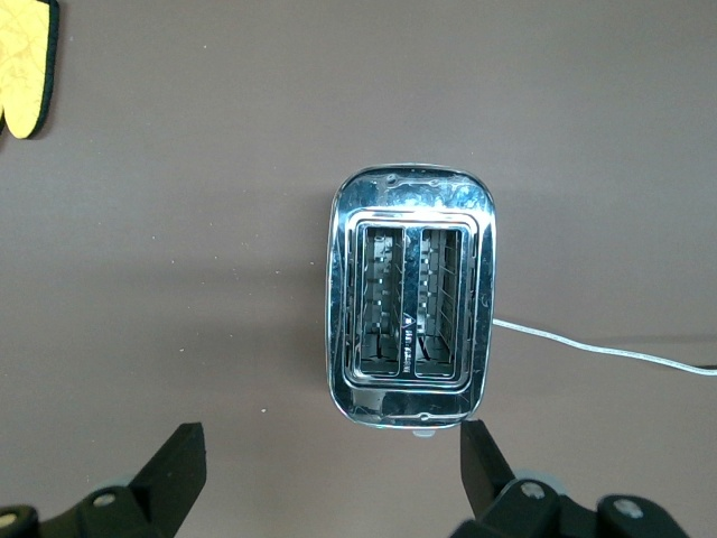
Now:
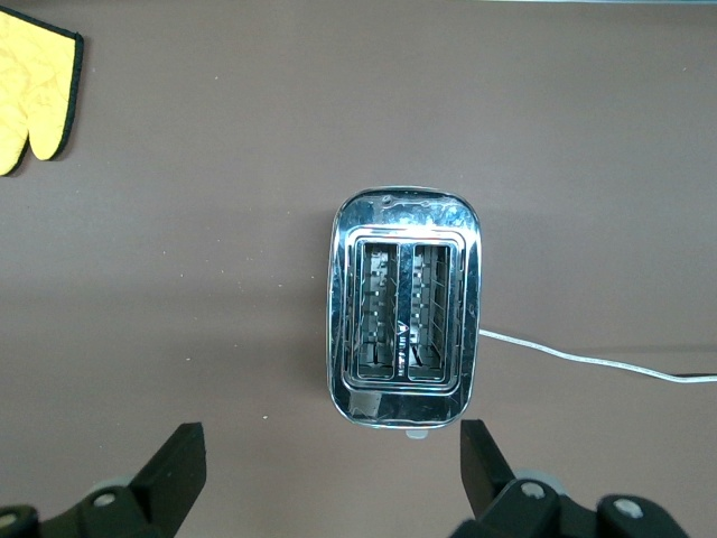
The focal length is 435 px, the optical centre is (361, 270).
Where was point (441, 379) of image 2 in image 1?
[451, 376]
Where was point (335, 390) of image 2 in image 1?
[335, 387]
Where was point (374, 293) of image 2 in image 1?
[378, 280]
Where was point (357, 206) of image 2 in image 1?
[359, 186]
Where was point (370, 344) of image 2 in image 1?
[373, 335]
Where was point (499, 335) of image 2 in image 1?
[512, 325]
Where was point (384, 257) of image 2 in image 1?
[389, 241]
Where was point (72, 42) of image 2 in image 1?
[46, 7]
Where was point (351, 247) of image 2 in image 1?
[351, 231]
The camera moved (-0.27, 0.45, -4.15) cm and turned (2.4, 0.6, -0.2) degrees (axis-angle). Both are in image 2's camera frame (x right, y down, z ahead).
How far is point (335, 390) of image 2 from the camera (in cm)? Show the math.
Same point in image 1: (335, 387)
Lens distortion: small
Corrected for the turn = (335, 387) rotated by (-2.4, -0.6, 0.2) degrees = (330, 407)
Disparity in y = 407 - 390 = 17 px
Pixels from centre = 407 - 270 = 137 px
Depth = (focal length * move down - pixels from centre * move ahead) / disparity = (435 * 0.45 - 137 * (-4.15)) / 17 = (195.75 - (-568.55)) / 17 = 764.3 / 17 = 45.0 cm
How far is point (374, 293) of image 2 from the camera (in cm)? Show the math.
Same point in image 1: (378, 280)
Lens distortion: small
Corrected for the turn = (378, 280) rotated by (-2.4, -0.6, 0.2) degrees = (373, 298)
Disparity in y = 298 - 293 = 5 px, too small to triangulate
Depth ≈ 54.4 cm
